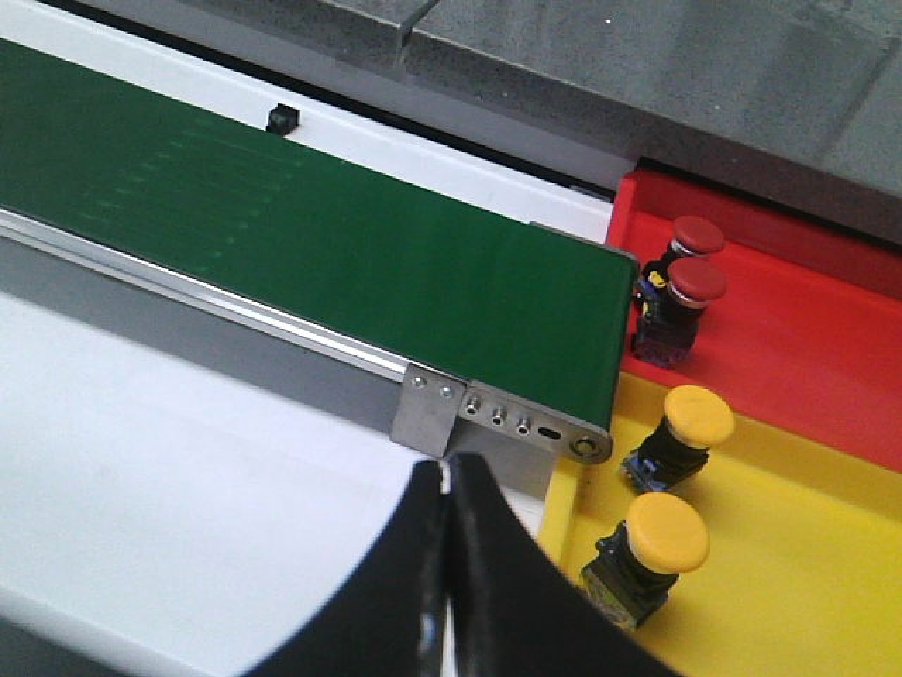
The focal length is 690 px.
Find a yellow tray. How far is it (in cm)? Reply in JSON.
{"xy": [797, 588], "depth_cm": 38.8}
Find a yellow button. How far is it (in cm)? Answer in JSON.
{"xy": [665, 529], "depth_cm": 31.0}
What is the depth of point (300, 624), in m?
0.33
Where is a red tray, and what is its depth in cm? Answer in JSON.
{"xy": [799, 344], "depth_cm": 53.7}
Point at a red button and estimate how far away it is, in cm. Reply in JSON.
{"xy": [696, 233], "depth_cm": 47.9}
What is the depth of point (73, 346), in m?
0.41
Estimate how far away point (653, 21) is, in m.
0.70
